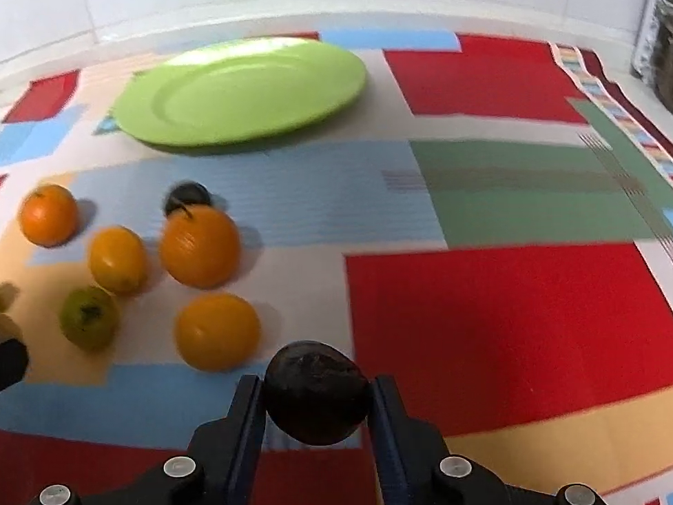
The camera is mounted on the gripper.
The span of the dark fruit @ (315,390) from edge to edge is 2.9 centimetres.
Between the dark fruit @ (315,390) and the green plate, the one more in the foreground is the dark fruit.
